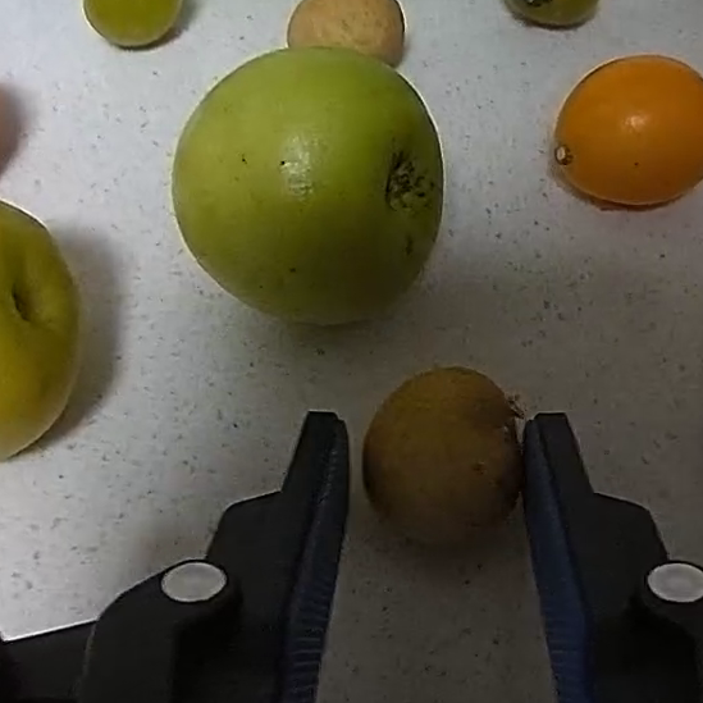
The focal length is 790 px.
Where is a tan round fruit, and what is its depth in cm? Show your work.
Position in the image: (439, 443)
Edge pixels: (442, 368), (442, 544)
Size in the image = 544 − 368 = 176 px
Physical size ≈ 2.7 cm
Depth = focal length × physical size ÷ size in the image = 790 × 2.7 ÷ 176 = 12.1 cm
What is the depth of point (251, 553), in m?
0.085
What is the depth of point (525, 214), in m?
0.171
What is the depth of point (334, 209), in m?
0.122
